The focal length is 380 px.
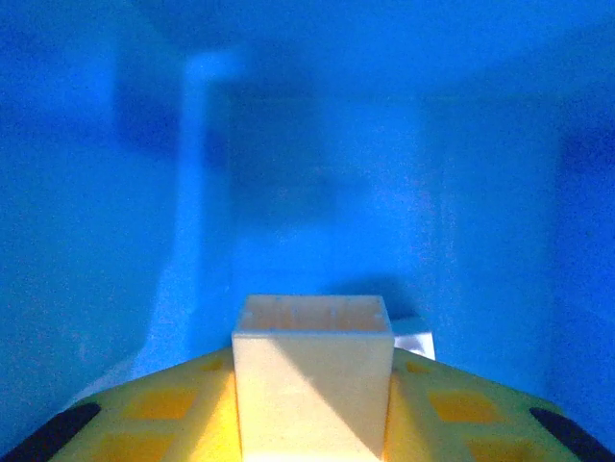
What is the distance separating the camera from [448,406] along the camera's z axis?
2.62 inches

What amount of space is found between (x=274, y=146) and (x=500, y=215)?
0.09 metres

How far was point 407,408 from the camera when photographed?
0.06m

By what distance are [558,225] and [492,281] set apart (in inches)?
1.22

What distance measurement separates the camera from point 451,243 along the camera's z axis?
0.463 ft

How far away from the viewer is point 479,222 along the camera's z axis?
0.14m

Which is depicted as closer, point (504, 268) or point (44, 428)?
point (44, 428)

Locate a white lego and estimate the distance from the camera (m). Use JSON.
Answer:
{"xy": [312, 380], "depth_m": 0.075}

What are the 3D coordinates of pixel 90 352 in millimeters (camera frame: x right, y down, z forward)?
(-43, 24, 73)

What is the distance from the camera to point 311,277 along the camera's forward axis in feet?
0.47

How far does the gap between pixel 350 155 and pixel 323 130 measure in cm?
1.4

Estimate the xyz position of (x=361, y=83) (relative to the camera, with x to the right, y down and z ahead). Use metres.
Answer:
(0.018, -0.049, 0.125)

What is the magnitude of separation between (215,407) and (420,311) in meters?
0.10

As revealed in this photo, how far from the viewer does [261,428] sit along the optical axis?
0.08m

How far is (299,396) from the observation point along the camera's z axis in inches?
3.01

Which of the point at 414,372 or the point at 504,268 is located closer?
the point at 414,372

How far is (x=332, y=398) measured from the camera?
7.7 centimetres
